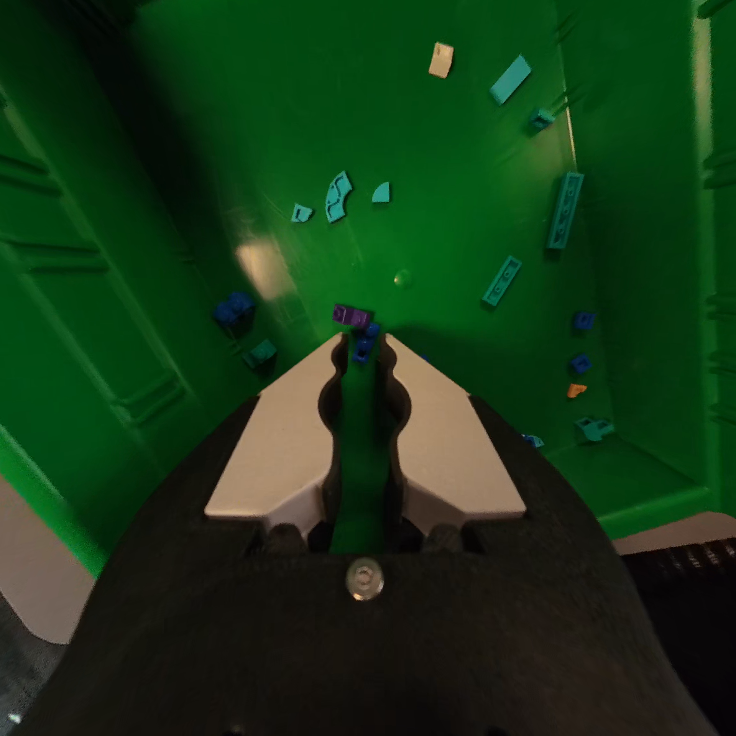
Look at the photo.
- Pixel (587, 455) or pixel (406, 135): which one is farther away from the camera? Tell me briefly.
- That would be pixel (587, 455).
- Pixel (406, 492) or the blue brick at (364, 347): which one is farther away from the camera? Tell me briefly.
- That would be the blue brick at (364, 347).
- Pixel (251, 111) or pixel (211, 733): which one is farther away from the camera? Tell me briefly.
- That would be pixel (251, 111).
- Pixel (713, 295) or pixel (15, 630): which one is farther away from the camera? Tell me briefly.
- That would be pixel (15, 630).
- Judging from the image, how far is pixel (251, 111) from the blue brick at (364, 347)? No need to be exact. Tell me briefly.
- Roughly 11 centimeters.
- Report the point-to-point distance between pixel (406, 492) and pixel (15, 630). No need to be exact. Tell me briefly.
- Just about 240 centimeters.
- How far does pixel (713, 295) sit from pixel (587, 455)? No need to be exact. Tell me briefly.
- ~10 centimeters
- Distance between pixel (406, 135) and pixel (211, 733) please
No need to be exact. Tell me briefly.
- I get 18 centimeters.
